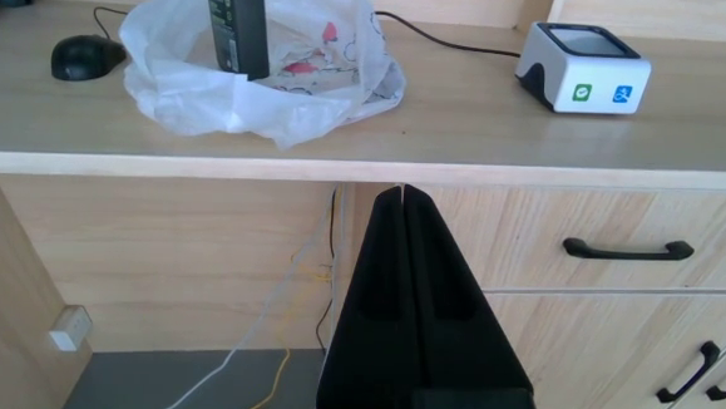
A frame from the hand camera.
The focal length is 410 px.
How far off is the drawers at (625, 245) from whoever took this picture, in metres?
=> Approximately 0.365 metres.
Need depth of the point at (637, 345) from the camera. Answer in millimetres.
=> The point at (637, 345) sits about 475 millimetres away.
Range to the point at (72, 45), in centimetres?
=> I'd estimate 39.8 centimetres.
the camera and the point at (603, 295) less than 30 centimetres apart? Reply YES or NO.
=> NO
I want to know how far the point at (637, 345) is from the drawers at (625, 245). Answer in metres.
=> It's about 0.195 metres.
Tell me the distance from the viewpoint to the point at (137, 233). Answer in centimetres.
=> The camera is 87.1 centimetres from the point at (137, 233).
